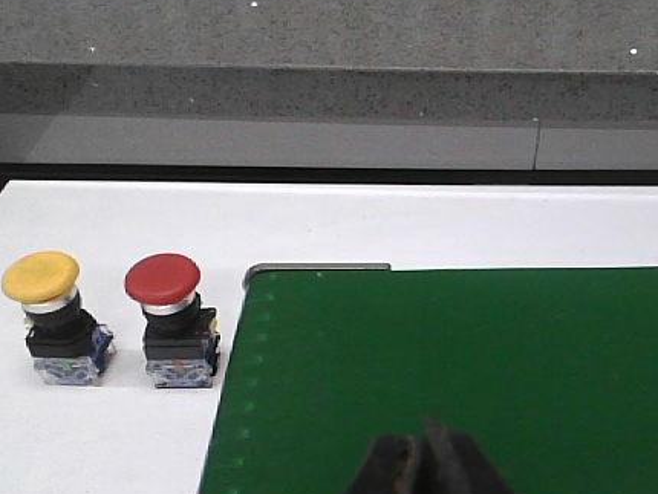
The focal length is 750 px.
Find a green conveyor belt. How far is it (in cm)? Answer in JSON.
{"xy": [628, 386], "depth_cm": 34.8}
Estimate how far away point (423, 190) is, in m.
0.588
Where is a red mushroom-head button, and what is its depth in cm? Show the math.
Position in the image: (162, 279)
Endpoints: (126, 279), (198, 279)
Apparent span = 198 - 126 = 72 px
Physical span ≈ 3.7 cm
Depth = focal length · physical span / apparent span = 750 · 3.7 / 72 = 38.5 cm
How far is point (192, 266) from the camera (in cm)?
40.3
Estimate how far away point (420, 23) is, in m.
0.585
